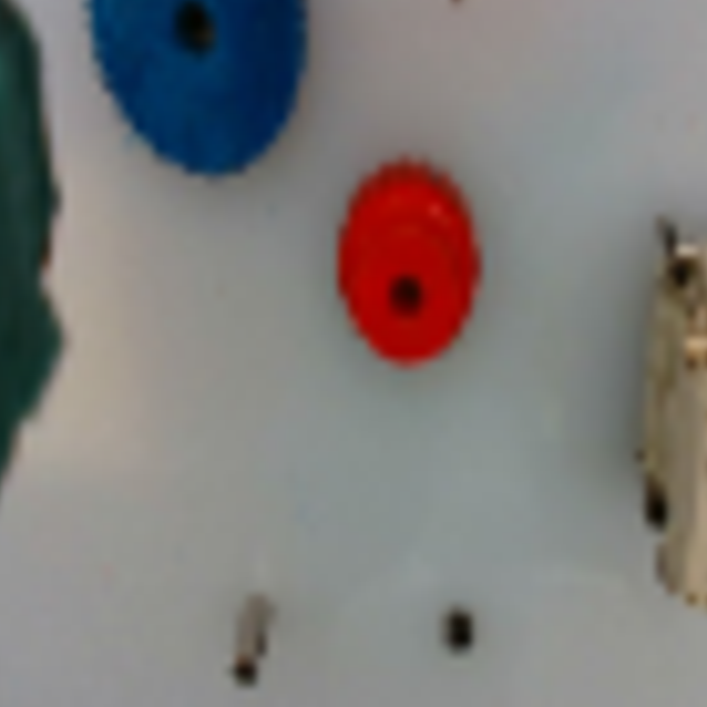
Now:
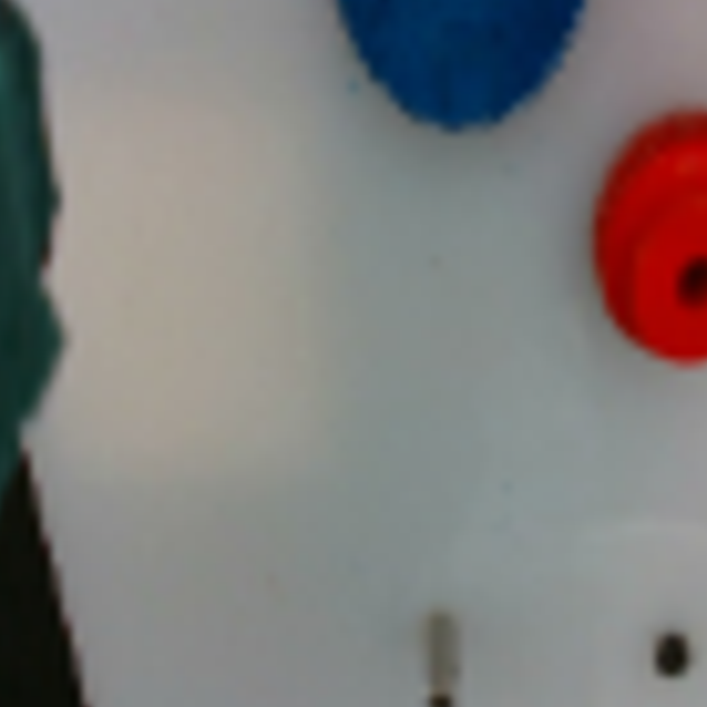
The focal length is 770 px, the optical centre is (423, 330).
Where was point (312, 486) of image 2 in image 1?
[462, 505]
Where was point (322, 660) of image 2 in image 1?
[458, 697]
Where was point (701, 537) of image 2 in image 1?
out of view
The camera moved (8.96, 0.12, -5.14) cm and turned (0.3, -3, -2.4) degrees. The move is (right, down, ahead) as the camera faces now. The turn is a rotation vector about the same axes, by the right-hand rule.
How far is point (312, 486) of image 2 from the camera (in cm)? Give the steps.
Same point in image 1: (462, 505)
Lens distortion: small
With the camera's turn undone = (462, 505) rotated by (-0.3, 3, 2.4) degrees = (495, 512)
Disparity in x = 495 - 312 = 183 px
Pixels from centre = 495 - 423 = 72 px
Depth = (focal length * move right - pixels from centre * move ahead) / disparity = (770 * 8.96 - 72 * (-5.14)) / 183 = (6899.2 - (-370.08)) / 183 = 7269.28 / 183 = 39.7 cm
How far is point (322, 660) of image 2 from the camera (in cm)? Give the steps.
Same point in image 1: (458, 697)
Lens distortion: too large to triangulate
Depth ~ 43.0 cm
